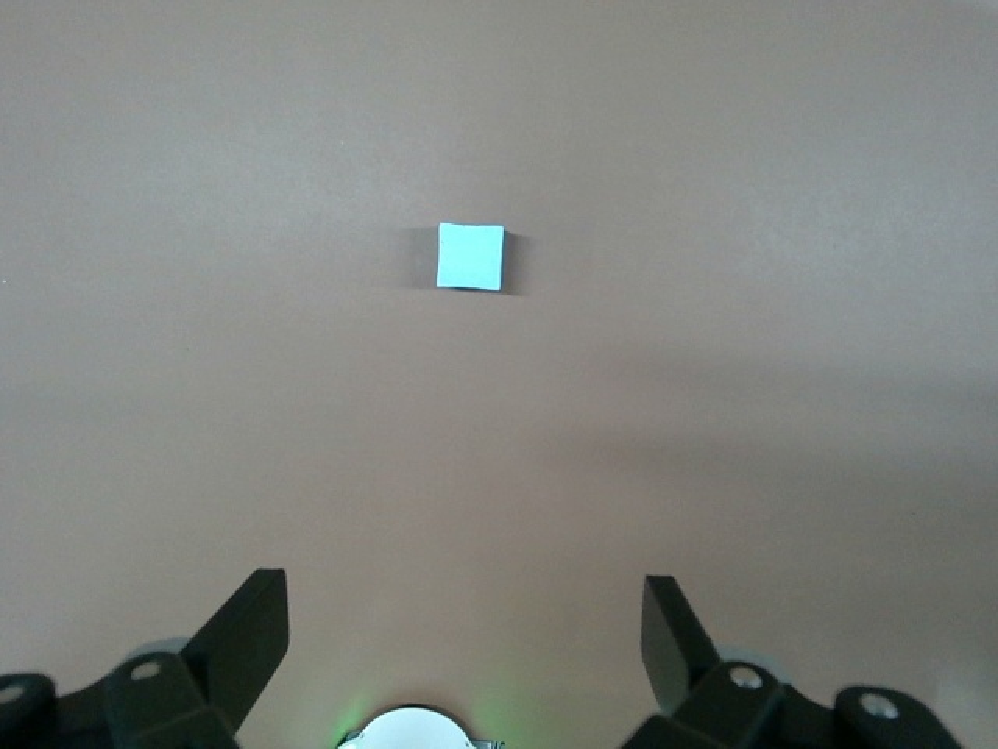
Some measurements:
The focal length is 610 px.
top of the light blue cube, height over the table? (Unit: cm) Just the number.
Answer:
5.5
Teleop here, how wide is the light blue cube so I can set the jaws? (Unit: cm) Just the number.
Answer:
5.9
